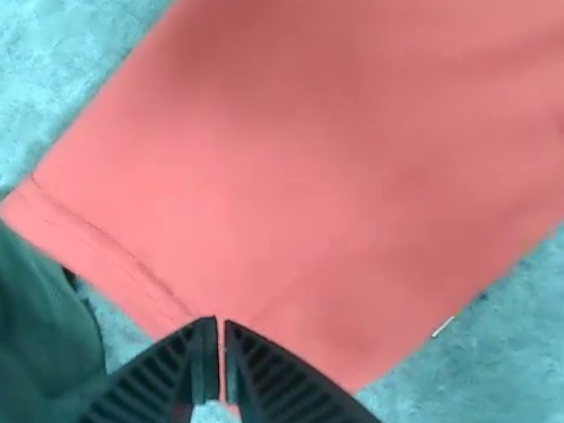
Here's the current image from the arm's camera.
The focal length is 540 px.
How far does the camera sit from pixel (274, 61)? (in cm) roughly 19.0 centimetres
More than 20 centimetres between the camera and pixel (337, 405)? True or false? false
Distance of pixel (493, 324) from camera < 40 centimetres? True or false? true
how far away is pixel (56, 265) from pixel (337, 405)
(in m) roughly 0.147 metres
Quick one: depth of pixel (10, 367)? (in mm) roughly 189 millimetres
